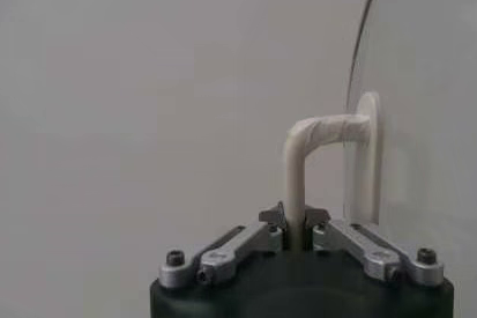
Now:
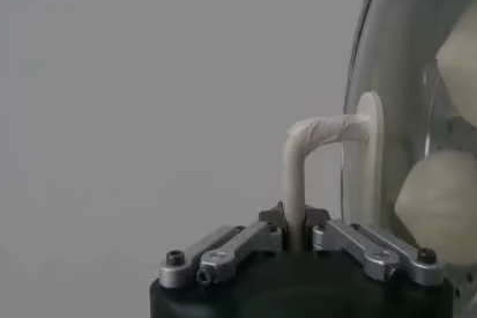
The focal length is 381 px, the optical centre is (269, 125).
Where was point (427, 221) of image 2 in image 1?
out of view
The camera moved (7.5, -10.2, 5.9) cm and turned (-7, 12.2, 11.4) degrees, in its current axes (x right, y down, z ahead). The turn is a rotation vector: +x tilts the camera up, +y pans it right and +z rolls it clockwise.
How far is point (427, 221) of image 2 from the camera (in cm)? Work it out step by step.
Same point in image 1: out of view, so can't triangulate
Depth by eye ~ 25.3 cm
